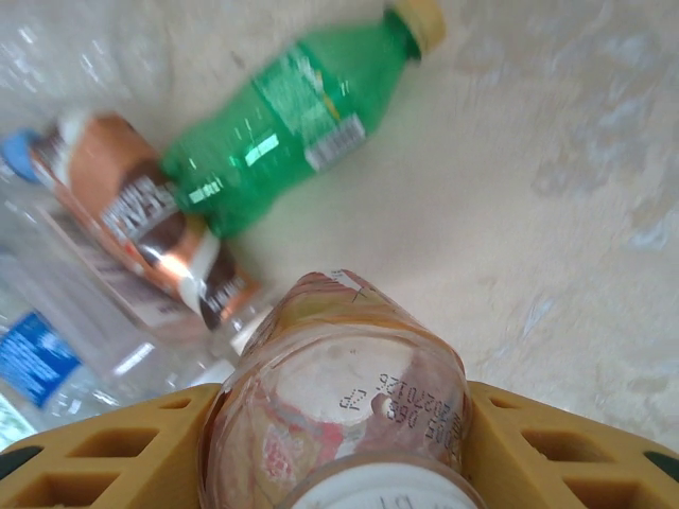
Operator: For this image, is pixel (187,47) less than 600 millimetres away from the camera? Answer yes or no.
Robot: yes
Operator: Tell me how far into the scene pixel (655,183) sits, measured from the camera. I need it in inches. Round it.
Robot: 9 inches
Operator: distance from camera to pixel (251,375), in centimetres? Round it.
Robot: 8 centimetres
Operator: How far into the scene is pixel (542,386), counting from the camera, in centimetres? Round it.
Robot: 23 centimetres
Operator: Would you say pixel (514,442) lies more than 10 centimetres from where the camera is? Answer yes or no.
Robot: no
